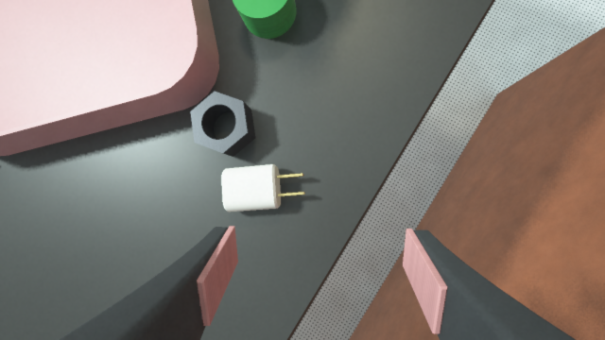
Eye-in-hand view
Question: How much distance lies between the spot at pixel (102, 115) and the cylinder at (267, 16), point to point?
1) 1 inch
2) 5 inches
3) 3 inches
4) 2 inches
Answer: 2

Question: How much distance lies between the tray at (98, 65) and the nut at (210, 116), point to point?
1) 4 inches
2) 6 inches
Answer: 1

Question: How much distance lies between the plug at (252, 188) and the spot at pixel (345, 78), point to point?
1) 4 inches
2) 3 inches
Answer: 1

